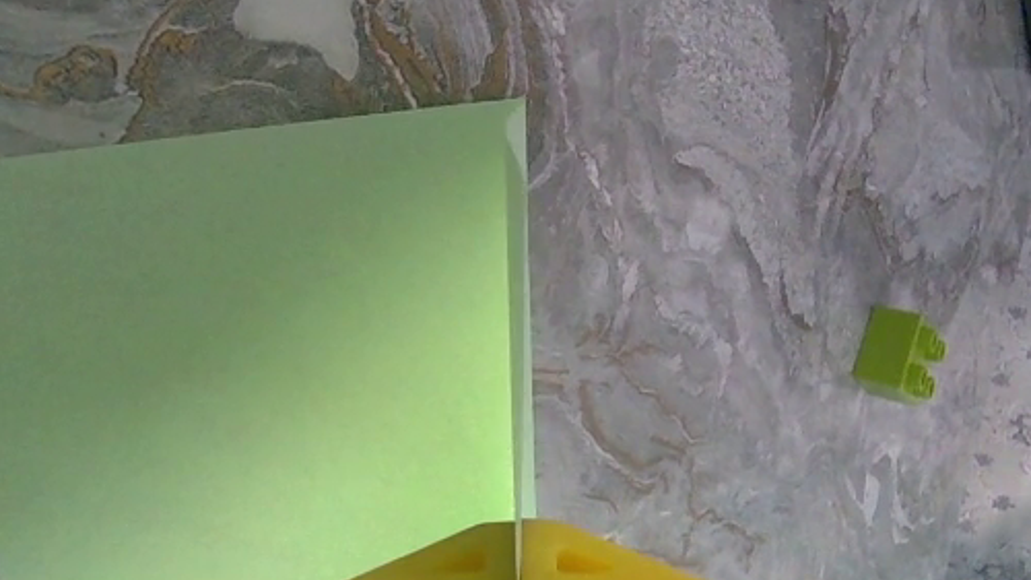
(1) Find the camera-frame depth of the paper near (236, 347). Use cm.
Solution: 11.5
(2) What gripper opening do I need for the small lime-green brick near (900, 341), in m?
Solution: 0.026
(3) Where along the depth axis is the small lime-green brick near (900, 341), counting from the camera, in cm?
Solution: 32.1
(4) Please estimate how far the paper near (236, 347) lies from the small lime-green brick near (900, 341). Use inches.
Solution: 11.3
